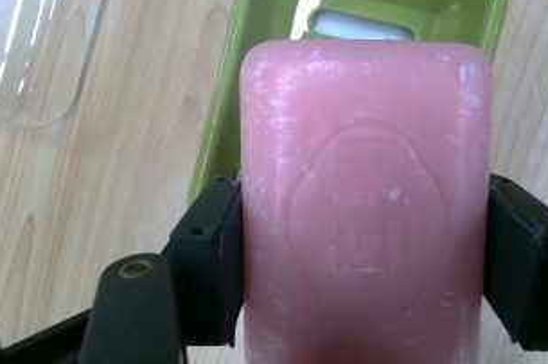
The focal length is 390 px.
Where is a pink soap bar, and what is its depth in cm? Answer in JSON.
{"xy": [367, 110], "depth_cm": 7.0}
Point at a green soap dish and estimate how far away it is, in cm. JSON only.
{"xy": [423, 8], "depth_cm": 14.9}
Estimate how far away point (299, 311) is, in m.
0.08
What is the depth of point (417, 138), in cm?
7.3
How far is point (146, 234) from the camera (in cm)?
17.7
